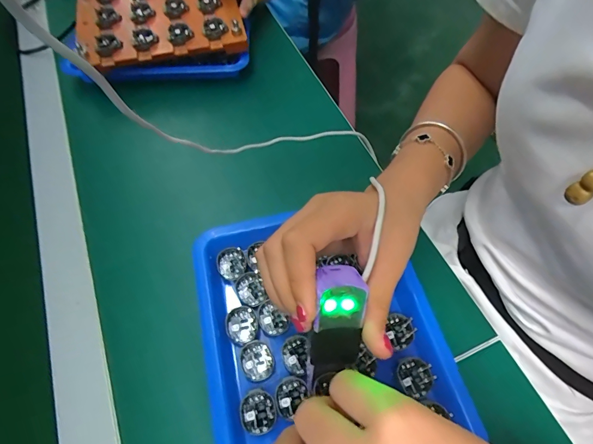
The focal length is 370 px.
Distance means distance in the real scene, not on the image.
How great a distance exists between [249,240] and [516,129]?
215 mm

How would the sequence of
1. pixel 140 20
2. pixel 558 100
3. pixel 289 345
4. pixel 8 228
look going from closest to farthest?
pixel 558 100
pixel 289 345
pixel 140 20
pixel 8 228

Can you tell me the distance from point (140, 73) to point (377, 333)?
1.275 ft

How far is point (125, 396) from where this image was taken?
285 mm

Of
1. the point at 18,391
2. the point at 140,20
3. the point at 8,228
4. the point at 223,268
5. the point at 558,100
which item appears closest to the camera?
the point at 558,100

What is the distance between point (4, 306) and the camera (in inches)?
28.12

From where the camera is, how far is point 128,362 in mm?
297

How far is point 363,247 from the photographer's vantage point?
0.22 metres

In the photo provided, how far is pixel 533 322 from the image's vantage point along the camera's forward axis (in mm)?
270

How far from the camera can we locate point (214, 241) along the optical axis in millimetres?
316

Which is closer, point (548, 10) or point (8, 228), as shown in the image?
point (548, 10)

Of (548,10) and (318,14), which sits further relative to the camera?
(318,14)

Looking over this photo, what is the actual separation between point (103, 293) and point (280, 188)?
0.699 feet

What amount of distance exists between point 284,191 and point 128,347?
0.23 meters

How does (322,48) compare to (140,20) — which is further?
(322,48)

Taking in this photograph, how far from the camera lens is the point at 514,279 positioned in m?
0.28

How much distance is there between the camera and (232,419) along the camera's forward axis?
0.27 m

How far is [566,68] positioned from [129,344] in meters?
0.35

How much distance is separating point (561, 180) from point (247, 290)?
0.23 meters

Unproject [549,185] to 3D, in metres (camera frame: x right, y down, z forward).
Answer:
(0.137, -0.020, 0.200)

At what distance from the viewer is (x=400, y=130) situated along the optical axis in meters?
1.50

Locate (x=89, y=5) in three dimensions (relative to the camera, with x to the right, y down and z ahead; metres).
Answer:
(-0.240, -0.252, 0.427)

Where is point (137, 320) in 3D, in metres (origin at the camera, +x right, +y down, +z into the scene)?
(-0.141, 0.087, 0.325)
